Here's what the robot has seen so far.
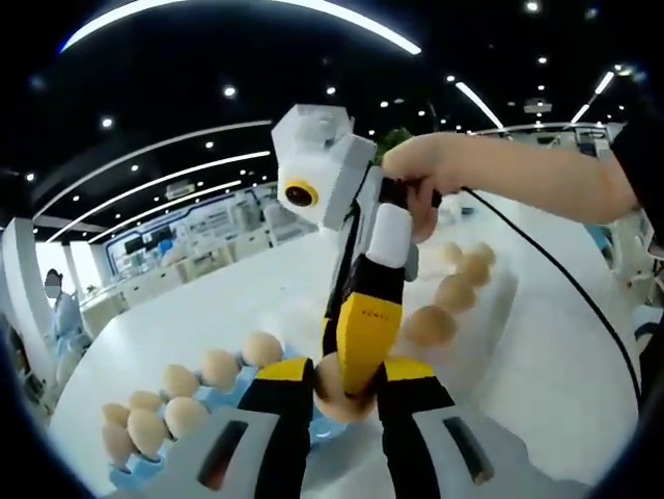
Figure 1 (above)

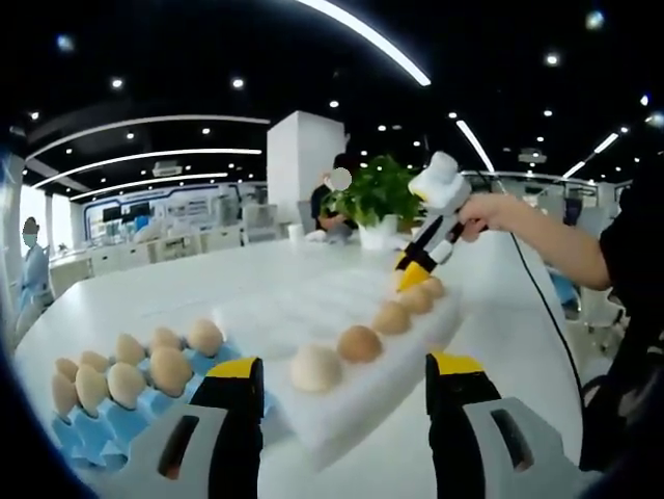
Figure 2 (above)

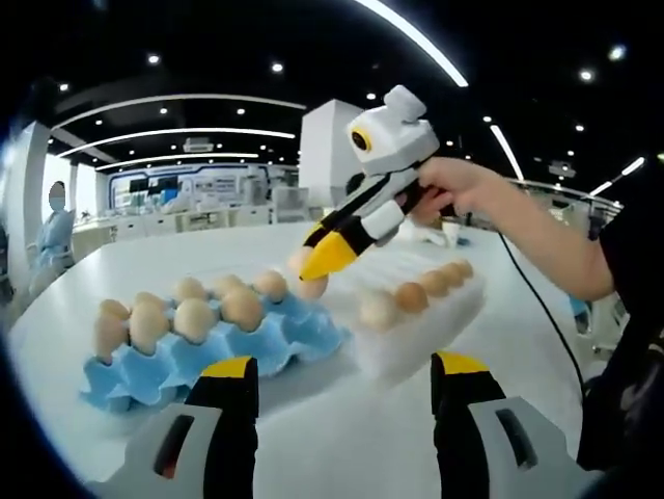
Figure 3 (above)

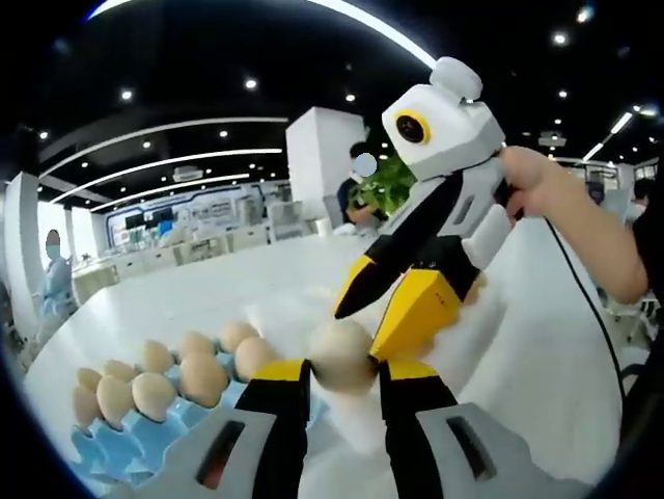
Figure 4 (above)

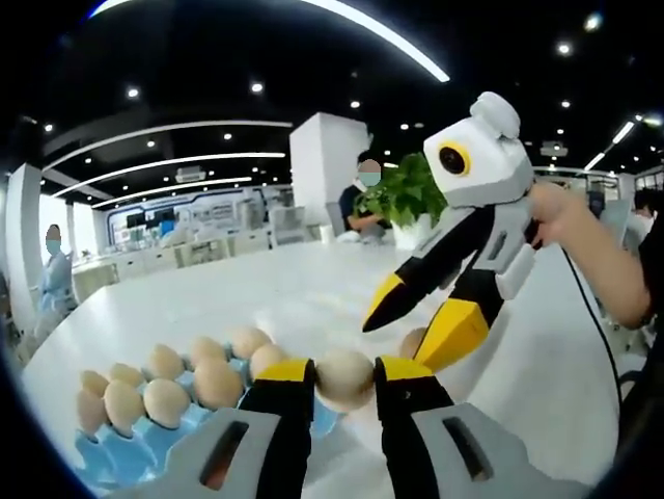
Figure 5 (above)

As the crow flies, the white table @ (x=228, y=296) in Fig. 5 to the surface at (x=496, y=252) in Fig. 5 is 19.1 inches.
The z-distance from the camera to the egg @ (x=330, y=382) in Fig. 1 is 3.8 inches.
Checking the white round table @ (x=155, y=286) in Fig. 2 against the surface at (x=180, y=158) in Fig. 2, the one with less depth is the white round table @ (x=155, y=286) in Fig. 2.
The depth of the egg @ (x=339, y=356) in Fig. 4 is 4.2 inches.
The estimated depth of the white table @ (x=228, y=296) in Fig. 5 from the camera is 17.4 inches.
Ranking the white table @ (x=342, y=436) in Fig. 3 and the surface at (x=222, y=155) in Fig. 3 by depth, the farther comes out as the surface at (x=222, y=155) in Fig. 3.
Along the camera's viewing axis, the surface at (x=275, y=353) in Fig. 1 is 7.3 inches out.
